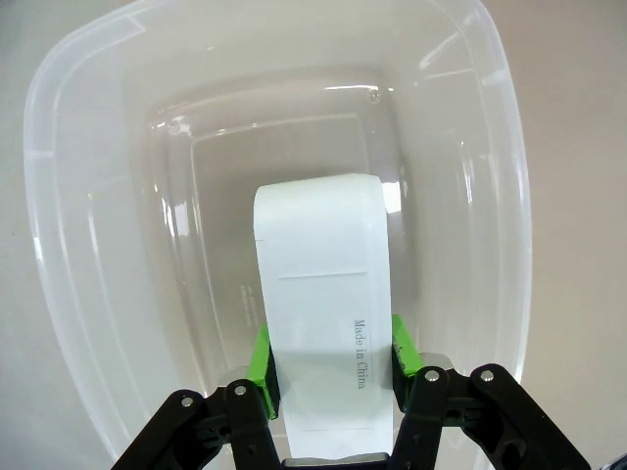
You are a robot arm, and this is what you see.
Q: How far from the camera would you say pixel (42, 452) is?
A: 0.292 meters
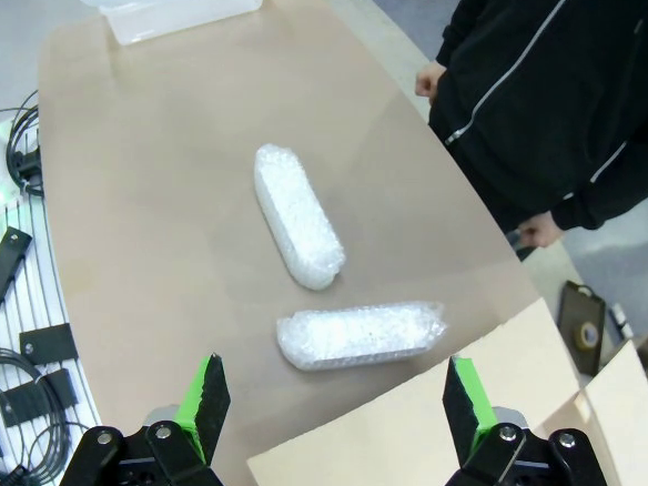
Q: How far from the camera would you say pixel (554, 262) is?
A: 1.605 meters
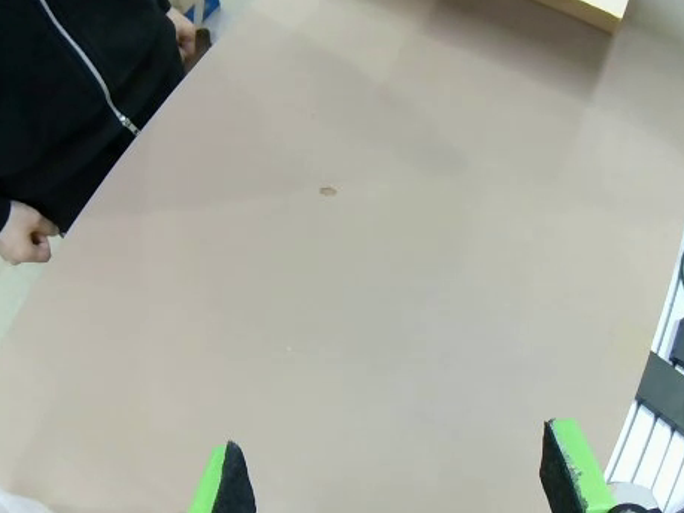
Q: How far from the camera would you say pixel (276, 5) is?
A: 0.661 meters
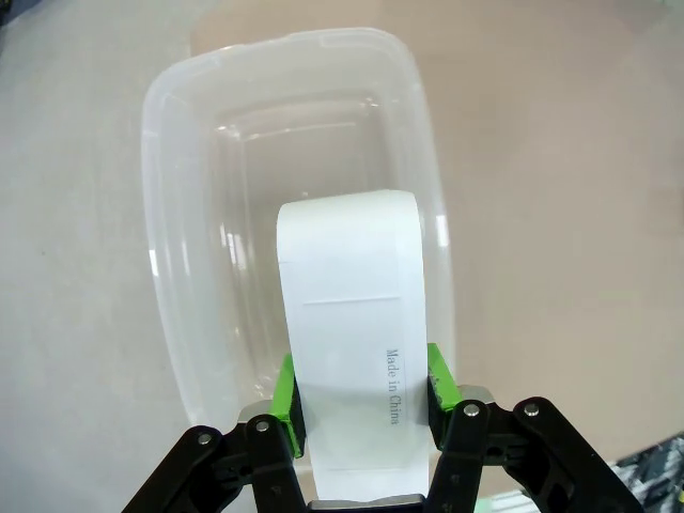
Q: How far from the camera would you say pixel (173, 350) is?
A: 0.281 meters
